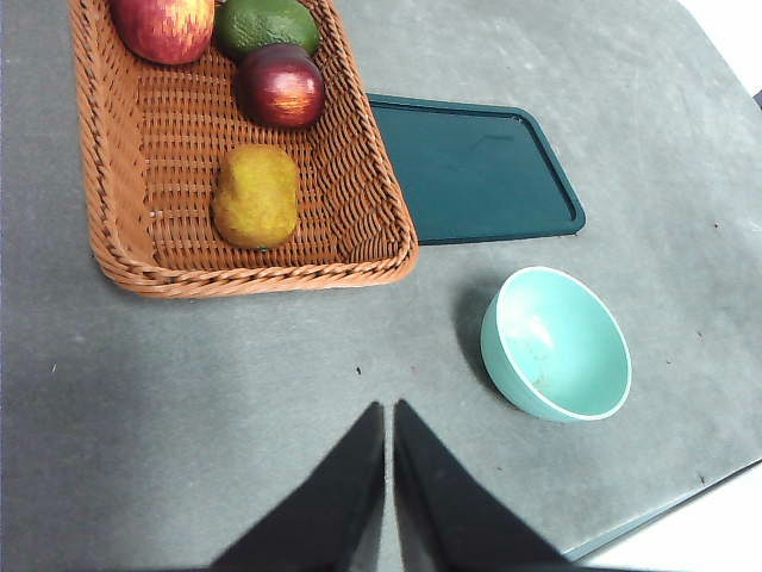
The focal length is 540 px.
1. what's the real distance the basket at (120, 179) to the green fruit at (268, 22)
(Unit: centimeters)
Estimated: 18.1 cm.
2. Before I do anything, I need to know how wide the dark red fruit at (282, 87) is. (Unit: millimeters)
Maybe 67 mm.
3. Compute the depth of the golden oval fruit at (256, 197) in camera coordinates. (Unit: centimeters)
About 33.6 cm.
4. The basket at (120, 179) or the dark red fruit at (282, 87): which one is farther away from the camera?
The dark red fruit.
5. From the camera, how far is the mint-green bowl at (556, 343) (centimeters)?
Roughly 45.8 cm from the viewpoint.
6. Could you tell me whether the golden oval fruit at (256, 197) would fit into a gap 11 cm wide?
Yes
